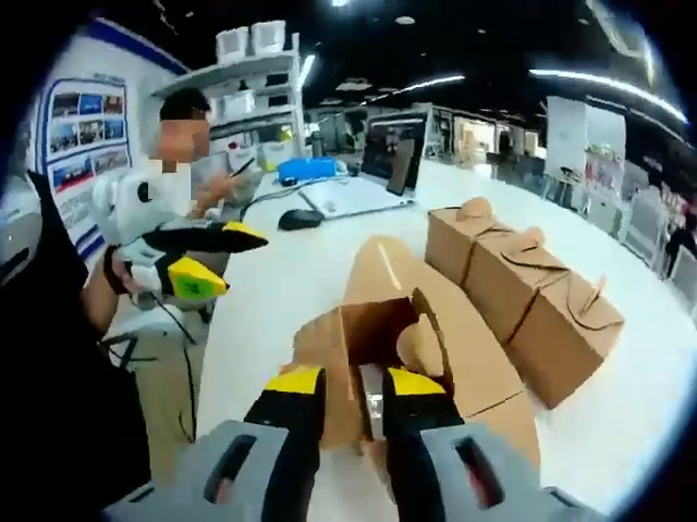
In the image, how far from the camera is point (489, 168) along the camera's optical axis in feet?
13.192

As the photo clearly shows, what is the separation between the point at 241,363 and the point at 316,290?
0.141m

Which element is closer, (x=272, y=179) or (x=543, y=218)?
(x=543, y=218)

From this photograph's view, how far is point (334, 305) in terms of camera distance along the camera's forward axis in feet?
0.920

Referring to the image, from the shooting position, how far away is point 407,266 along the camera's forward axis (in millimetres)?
198

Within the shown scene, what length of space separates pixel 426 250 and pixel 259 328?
0.267 meters

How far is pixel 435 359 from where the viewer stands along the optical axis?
11.7 centimetres

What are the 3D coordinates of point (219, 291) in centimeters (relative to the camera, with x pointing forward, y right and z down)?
(14.1, -9.4, 2.1)

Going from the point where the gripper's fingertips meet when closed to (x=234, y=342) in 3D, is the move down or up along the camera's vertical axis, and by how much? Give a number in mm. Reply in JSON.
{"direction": "down", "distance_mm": 36}

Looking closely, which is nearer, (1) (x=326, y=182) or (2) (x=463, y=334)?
(2) (x=463, y=334)

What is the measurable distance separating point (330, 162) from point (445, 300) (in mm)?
979

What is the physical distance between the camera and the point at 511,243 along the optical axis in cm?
21.7

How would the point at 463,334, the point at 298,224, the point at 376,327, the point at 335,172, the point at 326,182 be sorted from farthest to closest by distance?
the point at 335,172
the point at 326,182
the point at 298,224
the point at 376,327
the point at 463,334

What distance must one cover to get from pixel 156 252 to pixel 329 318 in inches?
6.30

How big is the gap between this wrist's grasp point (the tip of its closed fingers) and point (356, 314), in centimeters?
4.2

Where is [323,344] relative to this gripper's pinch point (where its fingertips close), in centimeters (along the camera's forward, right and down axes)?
(0.8, -3.0, -0.5)

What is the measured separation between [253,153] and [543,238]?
215.9 cm

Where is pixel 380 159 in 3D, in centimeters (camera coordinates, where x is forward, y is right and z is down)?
(69.1, 8.7, -33.7)

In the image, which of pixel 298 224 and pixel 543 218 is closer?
pixel 298 224

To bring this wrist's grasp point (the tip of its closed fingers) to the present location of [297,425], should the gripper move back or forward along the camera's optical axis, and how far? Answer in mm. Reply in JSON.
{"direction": "back", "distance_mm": 66}

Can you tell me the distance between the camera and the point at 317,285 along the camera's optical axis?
1.039ft

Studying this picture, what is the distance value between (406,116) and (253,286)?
593 millimetres

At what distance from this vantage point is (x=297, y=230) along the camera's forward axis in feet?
1.581

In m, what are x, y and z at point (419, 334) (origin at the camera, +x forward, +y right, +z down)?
(0.133, 0.041, 0.044)

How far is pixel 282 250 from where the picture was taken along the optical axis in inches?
15.99

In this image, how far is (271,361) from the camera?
20.8 centimetres

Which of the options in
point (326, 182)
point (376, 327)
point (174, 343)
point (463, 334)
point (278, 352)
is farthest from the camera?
point (326, 182)
